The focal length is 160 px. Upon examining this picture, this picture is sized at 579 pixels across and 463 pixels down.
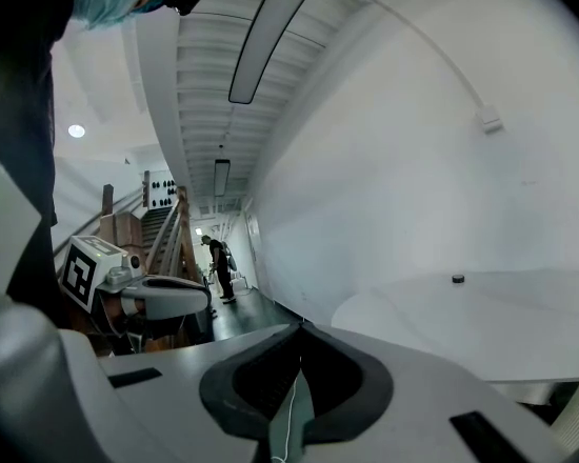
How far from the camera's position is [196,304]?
0.543ft

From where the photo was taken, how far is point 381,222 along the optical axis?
0.812m

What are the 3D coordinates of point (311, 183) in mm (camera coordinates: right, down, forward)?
(185, -421, 1358)

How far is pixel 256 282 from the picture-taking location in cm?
369.3

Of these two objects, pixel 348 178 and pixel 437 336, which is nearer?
pixel 437 336

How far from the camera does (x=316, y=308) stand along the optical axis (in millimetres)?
1509

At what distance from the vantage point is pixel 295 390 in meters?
0.800

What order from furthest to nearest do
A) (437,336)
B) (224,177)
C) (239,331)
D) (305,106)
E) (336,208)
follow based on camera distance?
(224,177)
(239,331)
(305,106)
(336,208)
(437,336)

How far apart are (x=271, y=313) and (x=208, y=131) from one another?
106.25 inches

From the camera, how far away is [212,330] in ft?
6.409

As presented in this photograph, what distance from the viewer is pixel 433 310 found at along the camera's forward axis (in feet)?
1.036

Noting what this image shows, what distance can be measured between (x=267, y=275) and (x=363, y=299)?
94.87 inches

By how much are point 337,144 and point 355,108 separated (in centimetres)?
26.8

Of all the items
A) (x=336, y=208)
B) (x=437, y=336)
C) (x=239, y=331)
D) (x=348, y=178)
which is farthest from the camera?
(x=239, y=331)

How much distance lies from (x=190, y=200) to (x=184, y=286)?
3.681 metres

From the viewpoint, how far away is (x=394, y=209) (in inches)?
28.85

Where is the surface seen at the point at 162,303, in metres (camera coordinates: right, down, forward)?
(-0.144, 0.077, 0.143)

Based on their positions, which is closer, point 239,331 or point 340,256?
point 340,256

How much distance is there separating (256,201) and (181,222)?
1.280 m

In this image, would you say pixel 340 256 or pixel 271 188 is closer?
pixel 340 256

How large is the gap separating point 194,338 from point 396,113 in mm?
2581

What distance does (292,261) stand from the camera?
1.868 meters

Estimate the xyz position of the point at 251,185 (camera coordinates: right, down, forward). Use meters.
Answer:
(-0.746, -0.890, 3.016)
